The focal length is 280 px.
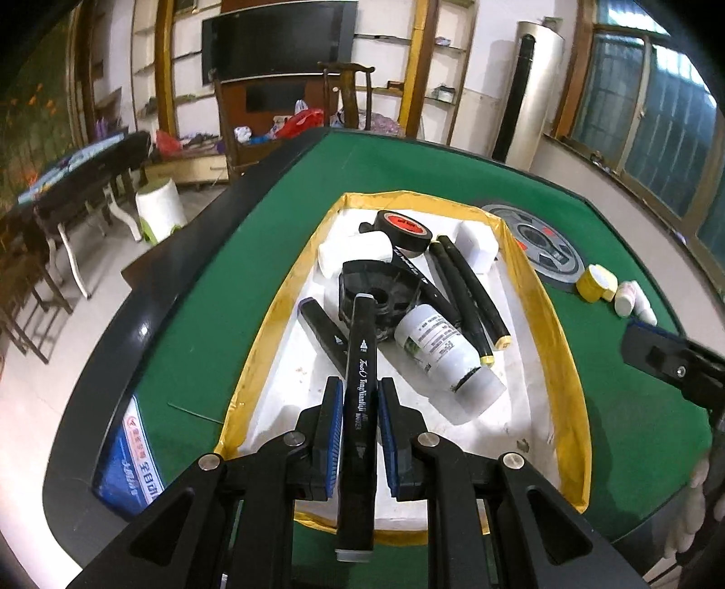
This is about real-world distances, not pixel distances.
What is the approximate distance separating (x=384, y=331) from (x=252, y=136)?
2.44 m

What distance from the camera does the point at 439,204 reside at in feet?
0.89

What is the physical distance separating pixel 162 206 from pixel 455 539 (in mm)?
1752

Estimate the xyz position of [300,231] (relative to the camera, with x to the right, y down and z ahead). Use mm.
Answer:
(-60, -83, 275)

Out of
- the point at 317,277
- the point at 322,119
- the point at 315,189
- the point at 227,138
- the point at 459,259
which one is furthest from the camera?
the point at 322,119

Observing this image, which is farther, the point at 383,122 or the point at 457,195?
the point at 383,122

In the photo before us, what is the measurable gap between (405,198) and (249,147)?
4.727 feet

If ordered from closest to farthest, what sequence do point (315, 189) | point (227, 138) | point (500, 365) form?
point (500, 365)
point (315, 189)
point (227, 138)

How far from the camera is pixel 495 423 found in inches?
6.08

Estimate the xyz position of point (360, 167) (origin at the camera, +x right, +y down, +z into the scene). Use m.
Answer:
(0.003, -0.245, 0.428)

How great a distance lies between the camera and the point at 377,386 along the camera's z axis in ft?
0.38

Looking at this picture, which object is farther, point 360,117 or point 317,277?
point 360,117

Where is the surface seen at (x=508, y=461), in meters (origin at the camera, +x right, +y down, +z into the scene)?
(0.043, 0.043, 0.063)

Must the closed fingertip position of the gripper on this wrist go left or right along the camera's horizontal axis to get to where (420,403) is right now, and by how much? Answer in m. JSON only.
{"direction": "right", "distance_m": 0.039}

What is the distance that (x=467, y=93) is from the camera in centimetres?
156.5

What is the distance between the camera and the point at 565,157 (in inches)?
51.31

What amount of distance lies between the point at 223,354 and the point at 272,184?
0.915 ft

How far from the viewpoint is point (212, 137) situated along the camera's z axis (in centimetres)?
188.6

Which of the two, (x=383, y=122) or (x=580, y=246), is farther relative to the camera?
(x=383, y=122)

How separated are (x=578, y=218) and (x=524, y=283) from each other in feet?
1.63

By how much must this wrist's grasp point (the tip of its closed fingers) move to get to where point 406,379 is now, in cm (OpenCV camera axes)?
(3.1, 0.8, 4.2)

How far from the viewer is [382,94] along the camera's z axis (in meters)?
1.68

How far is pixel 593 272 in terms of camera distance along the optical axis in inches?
9.85

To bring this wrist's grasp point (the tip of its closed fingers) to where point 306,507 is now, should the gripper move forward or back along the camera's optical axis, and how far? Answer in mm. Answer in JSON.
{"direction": "back", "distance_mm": 21}

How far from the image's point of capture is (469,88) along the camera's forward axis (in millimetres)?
1531

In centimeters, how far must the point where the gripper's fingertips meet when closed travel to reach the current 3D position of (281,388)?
5.3

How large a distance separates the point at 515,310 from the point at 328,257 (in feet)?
0.54
